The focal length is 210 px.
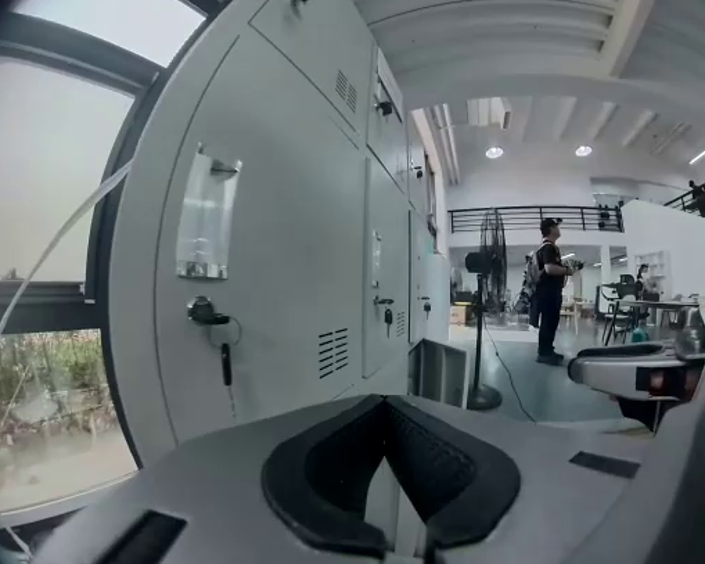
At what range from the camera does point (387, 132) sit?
18.64 inches

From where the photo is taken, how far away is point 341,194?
1.019 feet

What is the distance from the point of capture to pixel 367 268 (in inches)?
14.73

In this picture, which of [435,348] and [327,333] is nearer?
[327,333]

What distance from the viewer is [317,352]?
0.26m

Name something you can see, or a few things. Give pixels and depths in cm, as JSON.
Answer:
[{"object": "locker fronts", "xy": [272, 280], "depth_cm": 20.8}]

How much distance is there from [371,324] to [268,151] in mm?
315

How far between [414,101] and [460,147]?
15.589ft

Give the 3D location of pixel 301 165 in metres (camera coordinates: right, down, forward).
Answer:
(-0.065, -0.141, 0.237)

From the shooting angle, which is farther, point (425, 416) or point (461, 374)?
point (461, 374)

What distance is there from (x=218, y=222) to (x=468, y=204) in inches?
272.52

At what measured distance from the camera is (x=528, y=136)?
142.24 inches

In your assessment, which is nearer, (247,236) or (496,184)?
(247,236)

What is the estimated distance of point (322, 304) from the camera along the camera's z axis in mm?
274

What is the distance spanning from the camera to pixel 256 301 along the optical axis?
0.19 metres

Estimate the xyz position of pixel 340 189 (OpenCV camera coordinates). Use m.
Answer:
(-0.021, -0.142, 0.307)

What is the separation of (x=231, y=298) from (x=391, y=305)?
36.7 centimetres

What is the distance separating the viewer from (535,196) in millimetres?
4335
